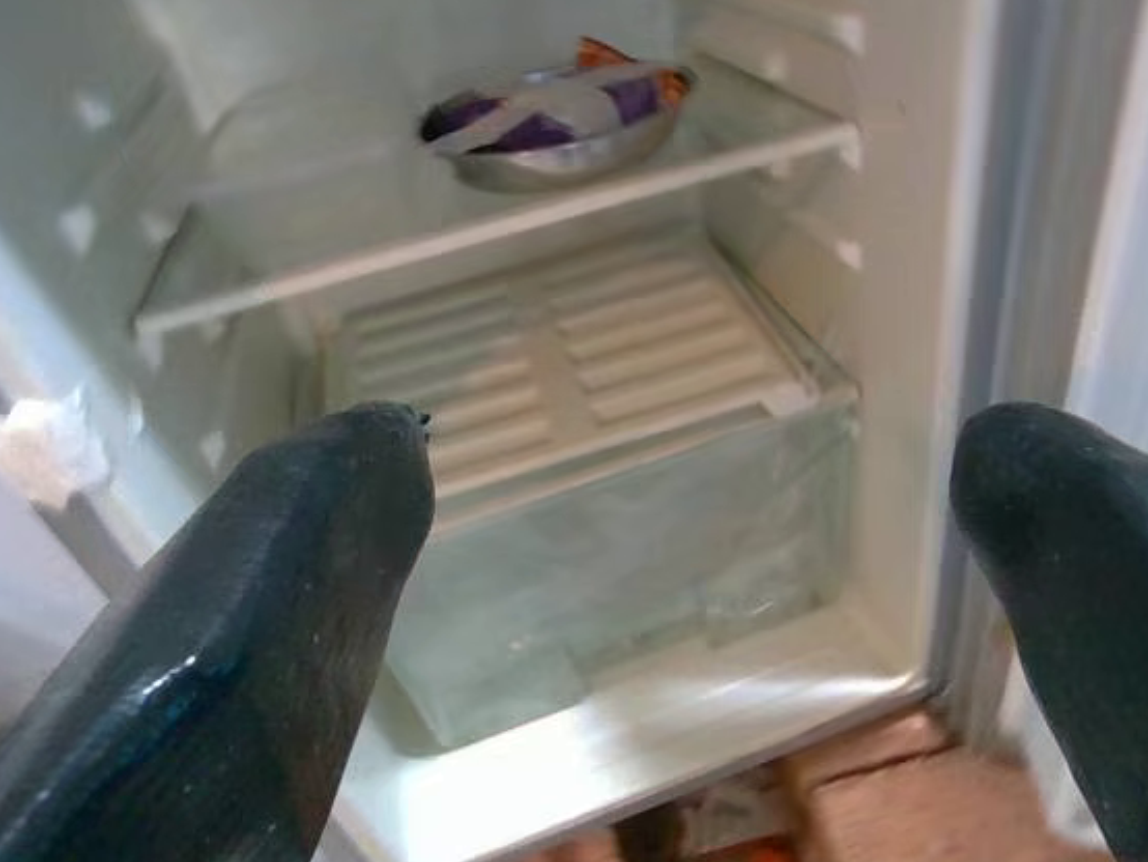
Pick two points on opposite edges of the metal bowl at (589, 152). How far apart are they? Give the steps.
Actual size ~ 11.2 cm
Edge pixels: (466, 182), (670, 134)
Size in the image = sqrt((670 - 466)**2 + (182 - 134)**2) = 210 px
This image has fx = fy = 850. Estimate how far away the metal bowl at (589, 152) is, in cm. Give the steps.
Distance = focal length * actual size / size in the image = 850 * 11.2 / 210 = 45.3 cm
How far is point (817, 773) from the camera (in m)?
0.65
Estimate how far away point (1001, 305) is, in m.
0.41
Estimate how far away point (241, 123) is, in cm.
55.5
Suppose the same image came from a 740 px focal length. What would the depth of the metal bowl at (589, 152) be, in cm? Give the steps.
Distance = focal length * actual size / size in the image = 740 * 11.2 / 210 = 39.5 cm
